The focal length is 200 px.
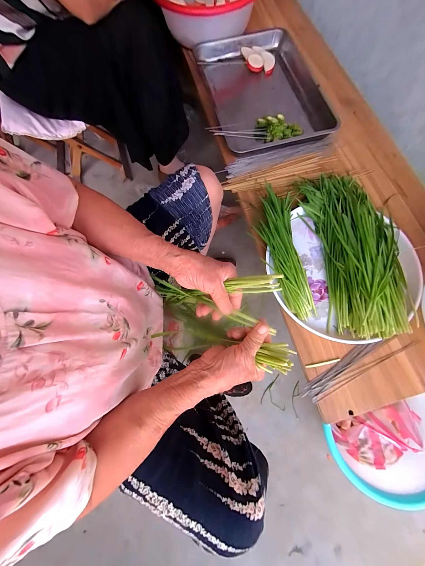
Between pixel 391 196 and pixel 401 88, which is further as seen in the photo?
pixel 401 88

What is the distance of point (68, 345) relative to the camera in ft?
0.680

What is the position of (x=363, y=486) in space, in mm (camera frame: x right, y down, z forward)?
(412, 555, 543)

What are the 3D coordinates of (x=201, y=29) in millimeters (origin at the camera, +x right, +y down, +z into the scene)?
(-35, -814, 639)

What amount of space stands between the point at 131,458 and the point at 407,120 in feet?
4.563

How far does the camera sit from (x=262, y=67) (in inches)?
26.12

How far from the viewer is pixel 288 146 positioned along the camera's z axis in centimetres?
58.8

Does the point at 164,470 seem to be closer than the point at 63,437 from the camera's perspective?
No

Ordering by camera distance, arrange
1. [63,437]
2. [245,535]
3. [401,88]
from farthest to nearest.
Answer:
1. [401,88]
2. [245,535]
3. [63,437]

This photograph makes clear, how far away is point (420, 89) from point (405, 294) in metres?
0.827

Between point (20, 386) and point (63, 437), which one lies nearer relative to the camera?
point (20, 386)

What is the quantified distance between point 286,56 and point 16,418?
1125 millimetres

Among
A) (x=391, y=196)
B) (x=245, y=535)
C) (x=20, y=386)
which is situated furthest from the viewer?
(x=391, y=196)

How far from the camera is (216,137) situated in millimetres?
568

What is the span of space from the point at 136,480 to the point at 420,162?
1.189 meters

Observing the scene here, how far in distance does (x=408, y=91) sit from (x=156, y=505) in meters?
1.407

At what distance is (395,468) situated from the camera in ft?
1.933

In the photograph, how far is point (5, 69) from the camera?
0.519 metres

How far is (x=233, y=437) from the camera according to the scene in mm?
364

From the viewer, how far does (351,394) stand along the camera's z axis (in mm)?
420

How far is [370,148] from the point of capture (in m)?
0.580

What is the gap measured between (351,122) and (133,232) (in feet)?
2.523

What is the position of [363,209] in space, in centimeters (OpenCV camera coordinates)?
(35.9, -17.4, 47.3)
